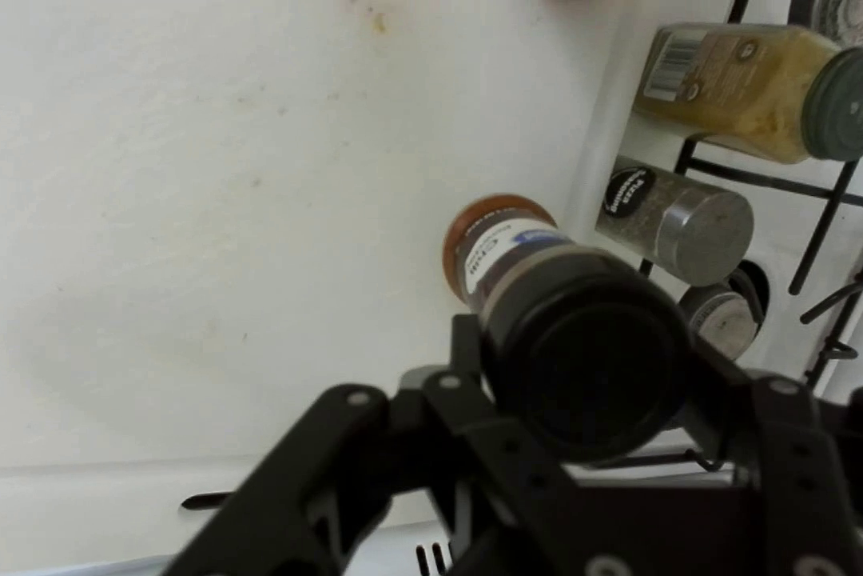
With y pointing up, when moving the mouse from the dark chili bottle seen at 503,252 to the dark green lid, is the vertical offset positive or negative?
positive
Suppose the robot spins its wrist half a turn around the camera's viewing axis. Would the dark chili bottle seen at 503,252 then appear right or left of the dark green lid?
right
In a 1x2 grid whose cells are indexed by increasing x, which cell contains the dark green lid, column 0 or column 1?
column 1
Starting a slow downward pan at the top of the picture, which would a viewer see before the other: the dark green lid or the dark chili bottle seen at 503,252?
the dark green lid
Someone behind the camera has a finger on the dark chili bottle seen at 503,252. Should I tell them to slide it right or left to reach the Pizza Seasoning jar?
right
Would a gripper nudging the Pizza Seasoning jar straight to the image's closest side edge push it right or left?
right
